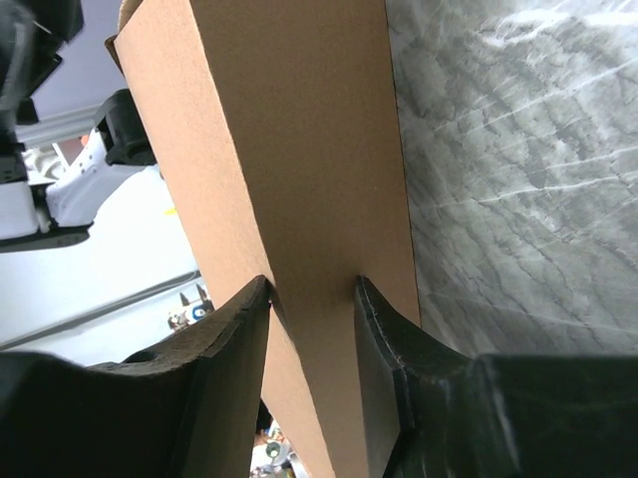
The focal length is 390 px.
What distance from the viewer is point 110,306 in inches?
107.19

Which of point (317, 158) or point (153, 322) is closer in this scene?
point (317, 158)

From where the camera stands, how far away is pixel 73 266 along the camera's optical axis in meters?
2.630

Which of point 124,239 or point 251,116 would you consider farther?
point 124,239

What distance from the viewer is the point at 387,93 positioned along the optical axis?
0.130 meters

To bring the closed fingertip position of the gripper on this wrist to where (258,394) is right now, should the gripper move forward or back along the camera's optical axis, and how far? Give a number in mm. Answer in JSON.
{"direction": "back", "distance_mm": 30}

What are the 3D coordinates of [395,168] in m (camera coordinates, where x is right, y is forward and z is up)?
(0.025, 0.141, 0.025)

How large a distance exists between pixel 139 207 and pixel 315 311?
112.62 inches

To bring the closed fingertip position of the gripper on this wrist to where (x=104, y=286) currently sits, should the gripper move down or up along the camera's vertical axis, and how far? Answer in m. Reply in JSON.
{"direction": "down", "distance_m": 0.325}

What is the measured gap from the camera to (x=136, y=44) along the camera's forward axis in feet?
0.550

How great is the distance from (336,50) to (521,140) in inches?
2.28

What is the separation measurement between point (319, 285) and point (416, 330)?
1.97 inches

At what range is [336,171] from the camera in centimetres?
12.6

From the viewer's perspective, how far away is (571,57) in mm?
73

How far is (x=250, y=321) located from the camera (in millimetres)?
106

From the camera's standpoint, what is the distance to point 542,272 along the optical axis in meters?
0.099

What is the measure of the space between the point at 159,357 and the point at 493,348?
0.106 m

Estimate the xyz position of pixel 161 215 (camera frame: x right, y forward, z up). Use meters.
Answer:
(-1.148, 2.727, 0.149)

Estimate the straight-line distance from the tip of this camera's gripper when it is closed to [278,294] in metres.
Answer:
0.024

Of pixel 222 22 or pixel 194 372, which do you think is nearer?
pixel 194 372

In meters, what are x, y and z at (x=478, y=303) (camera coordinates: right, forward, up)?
(0.051, 0.131, -0.022)

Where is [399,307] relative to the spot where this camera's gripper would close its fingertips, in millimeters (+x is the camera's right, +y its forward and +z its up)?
(36, 16, -11)

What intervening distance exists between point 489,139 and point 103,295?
3.090m

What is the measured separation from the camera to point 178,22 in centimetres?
10.1

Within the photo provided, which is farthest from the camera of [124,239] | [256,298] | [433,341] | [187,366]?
[124,239]

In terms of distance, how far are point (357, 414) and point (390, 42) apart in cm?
14.8

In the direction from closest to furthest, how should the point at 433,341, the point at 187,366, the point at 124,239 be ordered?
1. the point at 187,366
2. the point at 433,341
3. the point at 124,239
